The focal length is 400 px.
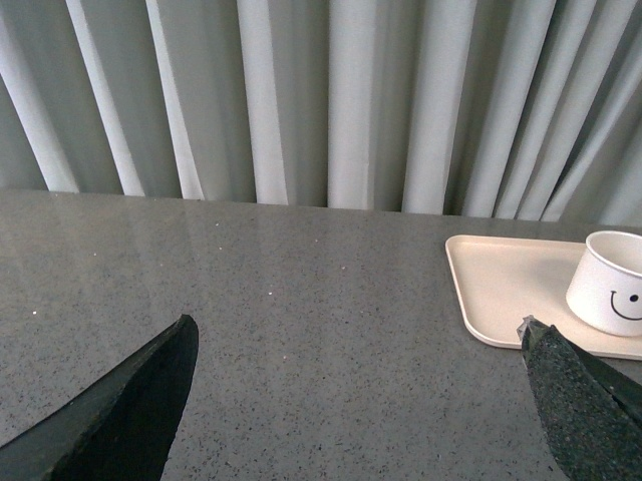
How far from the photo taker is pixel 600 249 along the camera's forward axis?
17.49 inches

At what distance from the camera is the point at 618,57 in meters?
0.529

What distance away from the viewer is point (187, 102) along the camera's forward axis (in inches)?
24.12

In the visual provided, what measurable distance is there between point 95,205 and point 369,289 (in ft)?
1.696

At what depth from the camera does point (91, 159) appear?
744mm

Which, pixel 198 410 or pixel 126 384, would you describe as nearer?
pixel 126 384

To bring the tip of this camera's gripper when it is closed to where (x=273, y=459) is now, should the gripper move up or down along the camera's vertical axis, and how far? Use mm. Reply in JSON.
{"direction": "down", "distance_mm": 146}

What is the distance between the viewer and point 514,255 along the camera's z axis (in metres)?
0.574

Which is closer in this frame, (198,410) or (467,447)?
(467,447)

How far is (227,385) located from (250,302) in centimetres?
12.2

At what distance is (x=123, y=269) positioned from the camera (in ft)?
1.759

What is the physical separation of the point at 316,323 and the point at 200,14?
464mm

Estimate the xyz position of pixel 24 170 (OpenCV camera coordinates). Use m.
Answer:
(-0.563, -0.144, 0.755)

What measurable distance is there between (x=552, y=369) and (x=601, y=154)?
658 millimetres

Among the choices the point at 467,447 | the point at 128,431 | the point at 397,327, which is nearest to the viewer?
the point at 128,431

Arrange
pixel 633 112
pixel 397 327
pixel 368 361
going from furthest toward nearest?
pixel 633 112 > pixel 397 327 > pixel 368 361

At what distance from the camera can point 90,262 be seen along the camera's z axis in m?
0.550

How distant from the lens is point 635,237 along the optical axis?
17.13 inches

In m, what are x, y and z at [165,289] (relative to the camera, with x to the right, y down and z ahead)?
(-0.193, 0.053, 0.497)

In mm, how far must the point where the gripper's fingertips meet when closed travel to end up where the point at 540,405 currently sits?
46

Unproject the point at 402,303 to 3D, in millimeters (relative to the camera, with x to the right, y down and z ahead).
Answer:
(98, 68, 478)

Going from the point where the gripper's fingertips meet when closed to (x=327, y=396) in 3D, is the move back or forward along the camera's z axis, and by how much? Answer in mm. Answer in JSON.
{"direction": "forward", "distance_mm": 261}

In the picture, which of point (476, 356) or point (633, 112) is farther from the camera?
point (633, 112)

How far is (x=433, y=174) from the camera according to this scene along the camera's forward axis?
0.653 metres

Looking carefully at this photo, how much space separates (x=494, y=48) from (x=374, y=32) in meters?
0.173

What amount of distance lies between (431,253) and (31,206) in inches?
26.94

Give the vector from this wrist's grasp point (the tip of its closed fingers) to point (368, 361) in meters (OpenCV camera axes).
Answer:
(0.039, 0.094, 0.298)
